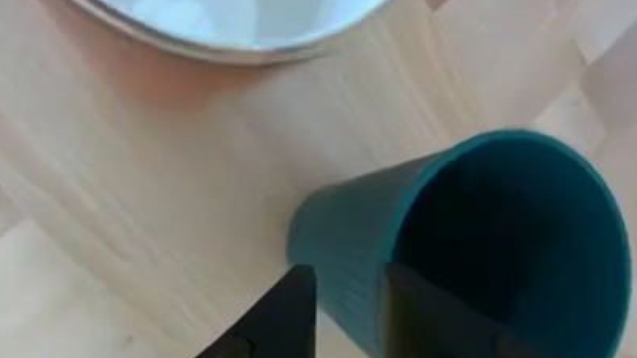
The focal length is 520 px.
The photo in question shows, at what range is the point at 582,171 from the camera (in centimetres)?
14.7

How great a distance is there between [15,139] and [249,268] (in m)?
0.105

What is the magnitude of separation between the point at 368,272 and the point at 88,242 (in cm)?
12.2

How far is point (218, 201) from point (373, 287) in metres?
0.133

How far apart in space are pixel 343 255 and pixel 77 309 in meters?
0.150

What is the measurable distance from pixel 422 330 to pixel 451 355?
0.011m

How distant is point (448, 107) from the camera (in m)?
0.260

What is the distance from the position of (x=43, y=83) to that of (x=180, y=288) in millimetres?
96

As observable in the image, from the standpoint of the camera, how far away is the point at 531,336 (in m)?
0.169

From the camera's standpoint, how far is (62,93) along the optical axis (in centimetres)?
19.2

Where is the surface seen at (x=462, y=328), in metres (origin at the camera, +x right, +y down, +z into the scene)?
(0.021, 0.022, 0.075)

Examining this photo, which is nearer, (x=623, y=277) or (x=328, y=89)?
(x=623, y=277)

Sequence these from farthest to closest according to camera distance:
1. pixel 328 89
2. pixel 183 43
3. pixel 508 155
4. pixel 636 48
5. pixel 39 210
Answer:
pixel 636 48 > pixel 328 89 > pixel 39 210 > pixel 508 155 > pixel 183 43

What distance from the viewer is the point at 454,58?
0.857ft

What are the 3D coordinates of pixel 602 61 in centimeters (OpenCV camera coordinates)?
(19.0, -7.9, 35.8)

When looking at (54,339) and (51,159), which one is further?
(54,339)

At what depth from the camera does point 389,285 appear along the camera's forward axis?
0.096 metres

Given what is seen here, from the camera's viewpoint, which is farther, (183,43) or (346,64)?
(346,64)

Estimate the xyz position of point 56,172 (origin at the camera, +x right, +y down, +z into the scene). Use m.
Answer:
(-0.100, -0.002, 0.191)

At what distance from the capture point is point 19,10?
7.37 inches

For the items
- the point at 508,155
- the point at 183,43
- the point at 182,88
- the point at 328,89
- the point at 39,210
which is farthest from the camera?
the point at 328,89

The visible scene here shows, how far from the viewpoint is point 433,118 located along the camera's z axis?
10.09 inches

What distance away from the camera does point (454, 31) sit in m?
0.313
